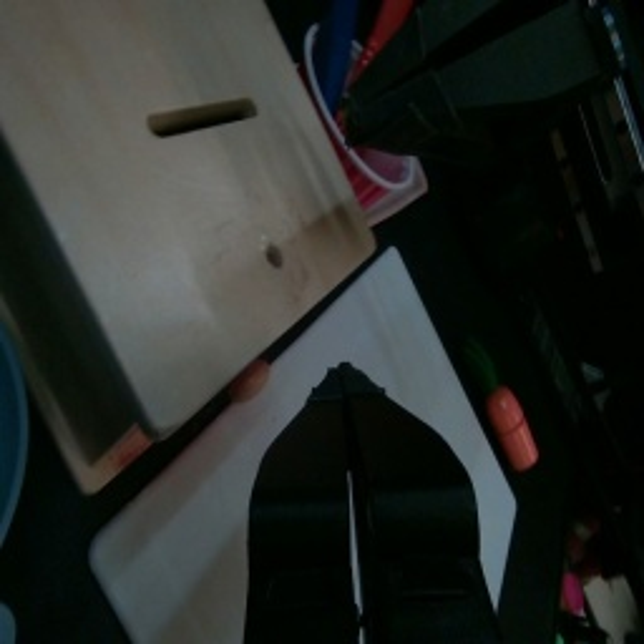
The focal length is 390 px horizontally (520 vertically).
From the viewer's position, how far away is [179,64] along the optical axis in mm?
149

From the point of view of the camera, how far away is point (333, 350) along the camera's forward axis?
0.988 ft

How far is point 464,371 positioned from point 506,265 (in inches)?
5.84

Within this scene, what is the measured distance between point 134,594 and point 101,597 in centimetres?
1.3

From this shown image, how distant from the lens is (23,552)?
0.533 feet

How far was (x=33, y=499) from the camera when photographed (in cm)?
16.9

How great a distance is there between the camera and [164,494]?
198mm

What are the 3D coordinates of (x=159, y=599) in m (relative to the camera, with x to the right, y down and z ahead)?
(-0.078, 0.097, 0.184)

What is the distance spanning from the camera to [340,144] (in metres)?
0.205

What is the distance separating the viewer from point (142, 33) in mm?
142

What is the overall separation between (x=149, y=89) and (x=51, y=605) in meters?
0.162

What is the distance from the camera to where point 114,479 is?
0.189m

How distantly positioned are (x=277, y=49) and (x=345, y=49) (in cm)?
4.0

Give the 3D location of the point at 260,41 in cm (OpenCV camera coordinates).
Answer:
(-3.1, -10.2, 18.6)

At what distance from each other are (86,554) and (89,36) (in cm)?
15.9

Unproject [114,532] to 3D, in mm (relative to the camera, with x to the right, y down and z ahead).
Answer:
(-97, 71, 180)

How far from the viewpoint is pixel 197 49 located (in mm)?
157
